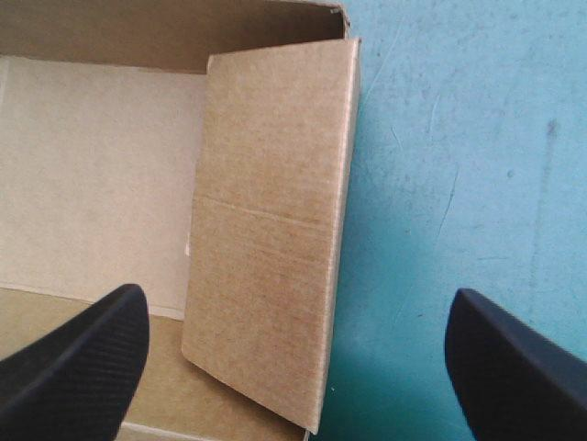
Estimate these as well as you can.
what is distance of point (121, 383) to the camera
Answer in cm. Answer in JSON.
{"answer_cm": 10.6}
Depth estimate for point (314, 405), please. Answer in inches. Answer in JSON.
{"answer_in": 7.8}
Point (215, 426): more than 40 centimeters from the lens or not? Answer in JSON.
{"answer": false}
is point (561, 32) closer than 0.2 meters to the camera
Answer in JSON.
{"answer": false}
